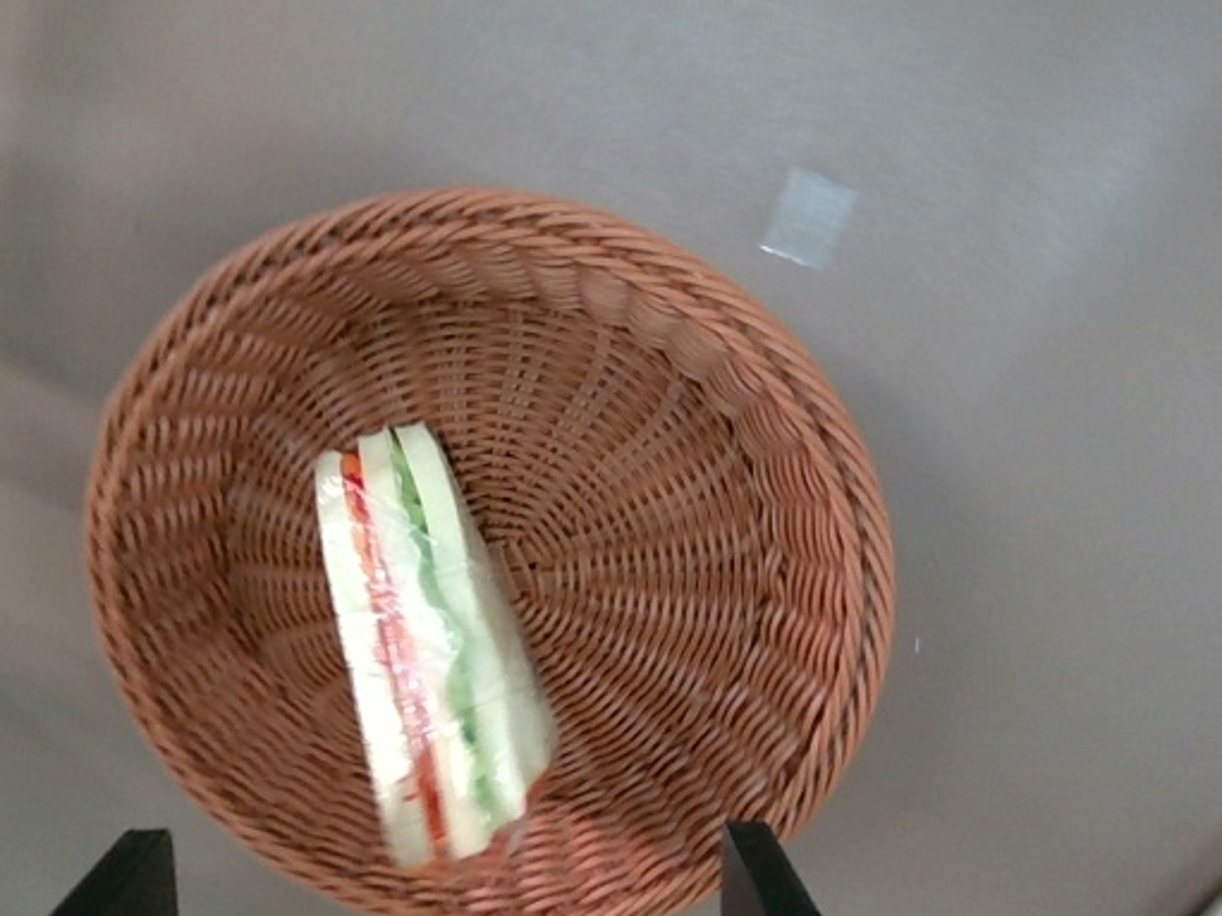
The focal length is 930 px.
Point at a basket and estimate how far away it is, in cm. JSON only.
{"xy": [666, 474], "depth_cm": 35.7}
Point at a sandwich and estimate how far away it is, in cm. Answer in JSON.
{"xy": [453, 713], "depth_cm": 29.5}
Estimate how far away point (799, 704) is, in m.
0.346
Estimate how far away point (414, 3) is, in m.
0.324
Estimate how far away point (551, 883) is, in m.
0.387
